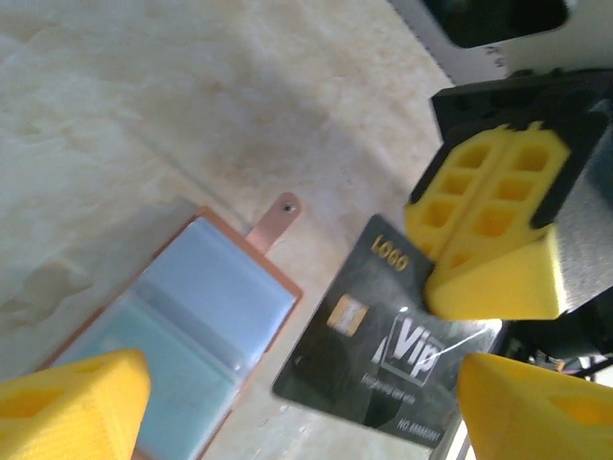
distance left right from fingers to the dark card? Right 20 millimeters.
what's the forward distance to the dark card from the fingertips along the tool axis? 12 millimeters.
